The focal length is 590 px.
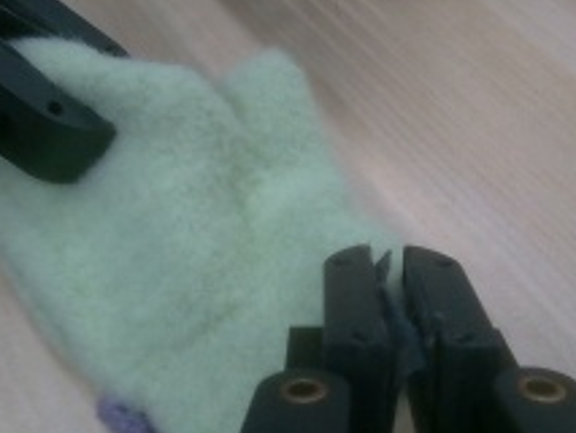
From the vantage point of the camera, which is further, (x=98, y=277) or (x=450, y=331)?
(x=98, y=277)

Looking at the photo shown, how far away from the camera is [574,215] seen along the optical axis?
13.1cm

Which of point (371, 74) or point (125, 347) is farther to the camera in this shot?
point (371, 74)

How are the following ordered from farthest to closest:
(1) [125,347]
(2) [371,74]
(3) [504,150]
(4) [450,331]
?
(2) [371,74], (3) [504,150], (1) [125,347], (4) [450,331]

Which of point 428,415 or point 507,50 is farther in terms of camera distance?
point 507,50

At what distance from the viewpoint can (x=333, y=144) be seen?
0.506 feet

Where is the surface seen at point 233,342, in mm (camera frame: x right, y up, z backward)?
(-9, -21, -99)

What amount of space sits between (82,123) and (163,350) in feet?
0.136

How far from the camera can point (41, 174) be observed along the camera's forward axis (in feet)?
0.367

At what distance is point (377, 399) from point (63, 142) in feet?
0.228

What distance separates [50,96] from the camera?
0.350ft

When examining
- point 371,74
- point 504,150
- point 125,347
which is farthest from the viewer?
point 371,74

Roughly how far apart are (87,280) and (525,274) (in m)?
0.091

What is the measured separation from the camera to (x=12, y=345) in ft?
0.469

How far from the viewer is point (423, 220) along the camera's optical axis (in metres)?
0.138

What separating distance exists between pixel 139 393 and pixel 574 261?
0.094 m

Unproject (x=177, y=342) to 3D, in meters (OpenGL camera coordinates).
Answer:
(-0.019, -0.022, -0.101)

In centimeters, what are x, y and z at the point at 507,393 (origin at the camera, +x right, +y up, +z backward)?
(2.5, -2.0, -6.4)

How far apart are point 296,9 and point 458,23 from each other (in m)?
0.049

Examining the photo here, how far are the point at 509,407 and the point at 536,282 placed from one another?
0.070 meters

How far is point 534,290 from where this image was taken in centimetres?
12.4

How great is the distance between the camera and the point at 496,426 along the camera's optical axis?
0.063 meters

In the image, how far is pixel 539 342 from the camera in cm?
11.8
